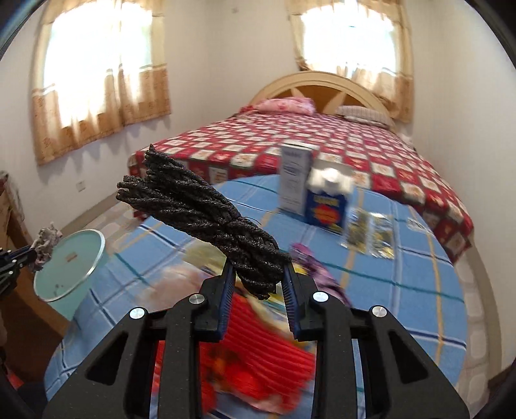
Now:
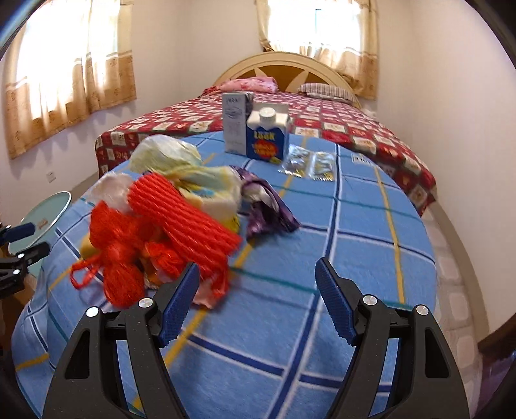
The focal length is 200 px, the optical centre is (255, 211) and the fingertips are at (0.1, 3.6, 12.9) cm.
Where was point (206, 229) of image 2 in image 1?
[290, 364]
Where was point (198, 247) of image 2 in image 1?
[281, 379]
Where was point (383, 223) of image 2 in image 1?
[433, 312]
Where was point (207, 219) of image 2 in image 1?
[289, 350]
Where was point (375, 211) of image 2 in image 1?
[427, 297]
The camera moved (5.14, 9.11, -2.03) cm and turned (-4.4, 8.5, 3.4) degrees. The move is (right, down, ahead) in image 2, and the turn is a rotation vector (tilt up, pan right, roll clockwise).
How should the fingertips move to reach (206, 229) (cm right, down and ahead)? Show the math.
In image 1: (290, 364)
Lens distortion: too large to triangulate
Estimated depth ≈ 15.0 cm
Right of the camera = (x - centre x) × depth / focal length = (206 - 255) × 15.0 / 200 = -3.7 cm
Down from the camera = (y - centre y) × depth / focal length = (229 - 211) × 15.0 / 200 = 1.4 cm
From the fingertips = (right, down, depth) - fingertips = (-3.7, 1.4, 15.0) - (0.1, 3.6, 12.9) = (-3.8, -2.2, 2.1) cm
Between the fingers? no
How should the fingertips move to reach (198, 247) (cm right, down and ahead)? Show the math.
In image 1: (281, 379)
Lens distortion: too large to triangulate
Estimated depth ≈ 14.3 cm
Right of the camera ≈ -4.2 cm
Down from the camera ≈ 2.7 cm
From the fingertips = (right, down, depth) - fingertips = (-4.2, 2.7, 14.3) - (0.1, 3.6, 12.9) = (-4.3, -0.9, 1.4) cm
Between the fingers? no
